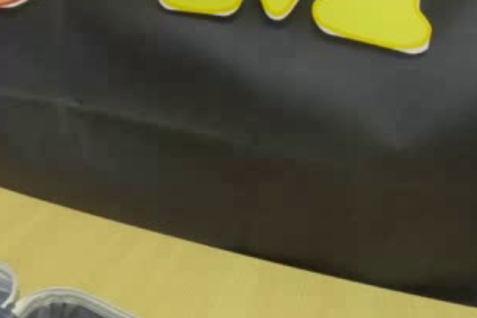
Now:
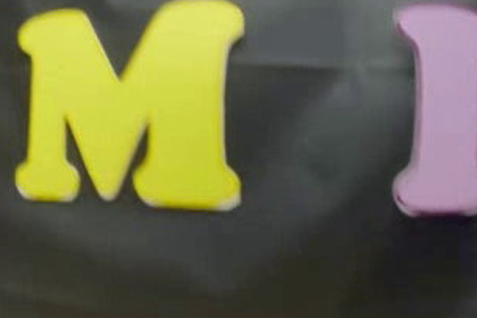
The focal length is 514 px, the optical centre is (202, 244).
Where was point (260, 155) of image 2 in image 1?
[452, 12]
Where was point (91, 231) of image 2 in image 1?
[249, 56]
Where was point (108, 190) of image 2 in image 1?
[279, 12]
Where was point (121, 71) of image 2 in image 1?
out of view
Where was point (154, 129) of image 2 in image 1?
out of view
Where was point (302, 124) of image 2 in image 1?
out of view
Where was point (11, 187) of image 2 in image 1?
out of view
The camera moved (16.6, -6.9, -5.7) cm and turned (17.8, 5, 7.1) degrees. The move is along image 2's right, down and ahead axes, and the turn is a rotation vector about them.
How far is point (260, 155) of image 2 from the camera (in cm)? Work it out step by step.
Match in image 1: (452, 12)
Lens distortion: too large to triangulate
Depth: about 74.3 cm
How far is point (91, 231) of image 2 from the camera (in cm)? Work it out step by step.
Match in image 1: (249, 56)
Lens distortion: too large to triangulate
Depth: about 81.3 cm
